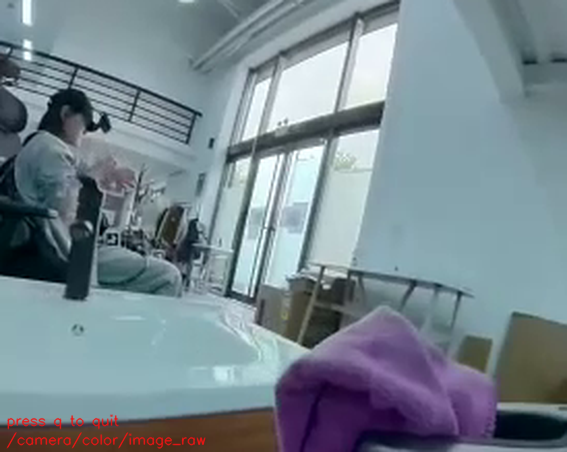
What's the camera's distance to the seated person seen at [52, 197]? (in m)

0.967 meters

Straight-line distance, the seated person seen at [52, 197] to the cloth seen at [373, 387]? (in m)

1.213 meters

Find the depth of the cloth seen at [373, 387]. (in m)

0.096 meters

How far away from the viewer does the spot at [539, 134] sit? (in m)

2.010 meters

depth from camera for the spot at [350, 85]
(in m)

4.110 meters

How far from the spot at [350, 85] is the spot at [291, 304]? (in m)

3.149 meters

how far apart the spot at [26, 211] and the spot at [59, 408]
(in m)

0.965 meters

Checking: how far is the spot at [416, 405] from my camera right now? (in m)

0.094 meters

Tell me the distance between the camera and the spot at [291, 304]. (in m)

2.317 meters

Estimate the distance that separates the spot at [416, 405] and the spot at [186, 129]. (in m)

6.909 meters

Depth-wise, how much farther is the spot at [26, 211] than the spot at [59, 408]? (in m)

0.686 meters

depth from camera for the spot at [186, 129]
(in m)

6.378 meters

